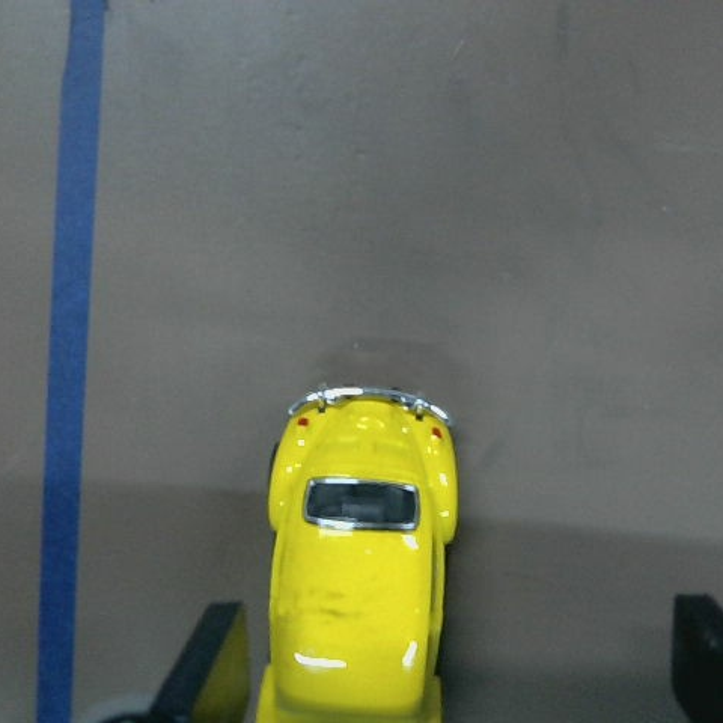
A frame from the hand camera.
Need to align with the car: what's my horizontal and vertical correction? Shift 21 mm to the left and 30 mm up.
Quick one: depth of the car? Around 152 mm.
